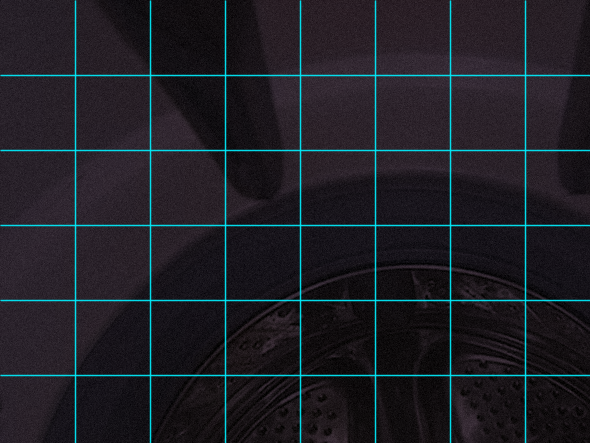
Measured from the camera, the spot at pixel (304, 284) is 43.7 cm away.
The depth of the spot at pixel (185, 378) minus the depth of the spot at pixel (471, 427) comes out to -29.5 cm.
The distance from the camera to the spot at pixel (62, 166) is 44.3 cm.
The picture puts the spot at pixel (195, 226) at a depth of 42.7 cm.
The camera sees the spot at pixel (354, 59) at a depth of 45.3 cm.
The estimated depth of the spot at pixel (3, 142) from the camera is 46.3 cm.
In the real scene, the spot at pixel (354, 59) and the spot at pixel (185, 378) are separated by 21.8 cm, point to point.
